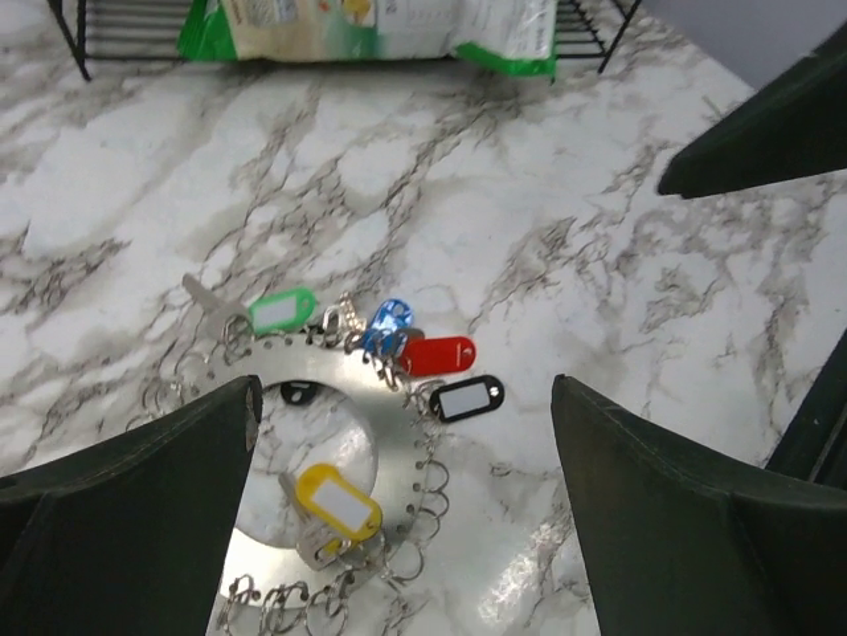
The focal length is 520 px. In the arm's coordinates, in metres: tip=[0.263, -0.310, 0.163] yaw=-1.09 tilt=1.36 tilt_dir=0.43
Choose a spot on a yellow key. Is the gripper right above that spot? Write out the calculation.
Yellow key: pixel (327, 496)
Where the gripper would land: (358, 484)
Gap right in the image ~ -0.017 m
Gap up in the image ~ -0.008 m
Image right, in the arm's axes = (cos(yaw), sin(yaw)) = (cos(-1.09), sin(-1.09)) = (0.462, -0.887)
Image up, in the arm's axes = (-sin(yaw), cos(yaw)) = (0.887, 0.462)
Move = gap right * image right + gap up * image up = -0.017 * (0.462, -0.887) + (-0.008) * (0.887, 0.462) = (-0.015, 0.011) m
New position = tip + move = (0.263, -0.310) + (-0.015, 0.011) = (0.248, -0.299) m
Length of the move = sqrt((-0.015)**2 + 0.011**2) = 0.019 m
Lined up (within 0.02 m)? 0.019 < 0.02, so yes
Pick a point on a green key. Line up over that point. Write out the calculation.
Green key: pixel (281, 312)
Where the gripper would land: (358, 484)
Gap right in the image ~ -0.052 m
Gap up in the image ~ 0.091 m
Image right, in the arm's axes = (cos(yaw), sin(yaw)) = (cos(-1.09), sin(-1.09)) = (0.462, -0.887)
Image up, in the arm's axes = (-sin(yaw), cos(yaw)) = (0.887, 0.462)
Move = gap right * image right + gap up * image up = -0.052 * (0.462, -0.887) + 0.091 * (0.887, 0.462) = (0.057, 0.088) m
New position = tip + move = (0.263, -0.310) + (0.057, 0.088) = (0.320, -0.222) m
Length of the move = sqrt(0.057**2 + 0.088**2) = 0.105 m
Lined up to begin with (within 0.02 m)? 0.105 >= 0.02, so no
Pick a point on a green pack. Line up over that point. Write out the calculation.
Green pack: pixel (504, 36)
Where the gripper would land: (358, 484)
Gap right in the image ~ 0.079 m
Gap up in the image ~ 0.297 m
Image right, in the arm's axes = (cos(yaw), sin(yaw)) = (cos(-1.09), sin(-1.09)) = (0.462, -0.887)
Image up, in the arm's axes = (-sin(yaw), cos(yaw)) = (0.887, 0.462)
Move = gap right * image right + gap up * image up = 0.079 * (0.462, -0.887) + 0.297 * (0.887, 0.462) = (0.300, 0.067) m
New position = tip + move = (0.263, -0.310) + (0.300, 0.067) = (0.563, -0.243) m
Length of the move = sqrt(0.300**2 + 0.067**2) = 0.307 m
Lined up to begin with (within 0.02 m)? 0.307 >= 0.02, so no
